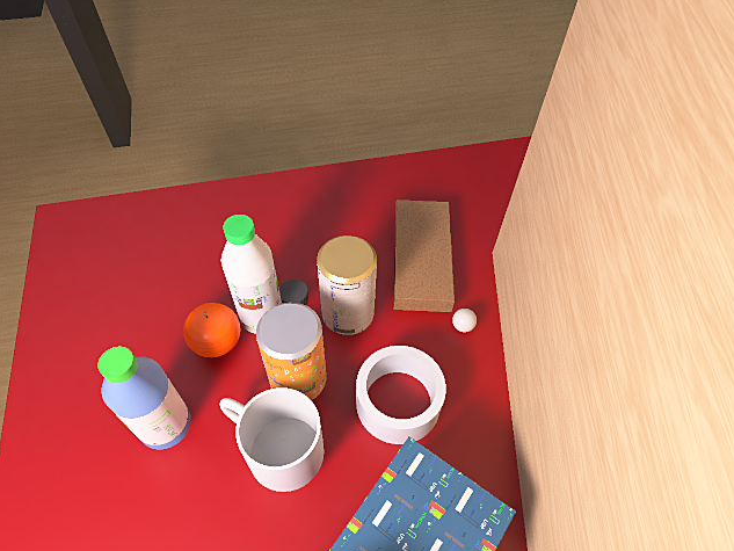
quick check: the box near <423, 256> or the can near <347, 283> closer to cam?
The can
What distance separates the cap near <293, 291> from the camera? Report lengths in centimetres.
70.4 cm
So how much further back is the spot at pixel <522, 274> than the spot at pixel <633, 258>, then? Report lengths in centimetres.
25.8 cm
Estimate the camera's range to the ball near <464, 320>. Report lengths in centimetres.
67.5 cm
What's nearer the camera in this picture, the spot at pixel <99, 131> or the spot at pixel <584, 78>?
The spot at pixel <584, 78>
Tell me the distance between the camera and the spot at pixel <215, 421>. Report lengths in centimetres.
62.5 cm
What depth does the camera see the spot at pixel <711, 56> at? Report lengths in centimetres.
28.2 cm
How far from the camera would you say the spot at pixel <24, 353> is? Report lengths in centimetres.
66.8 cm
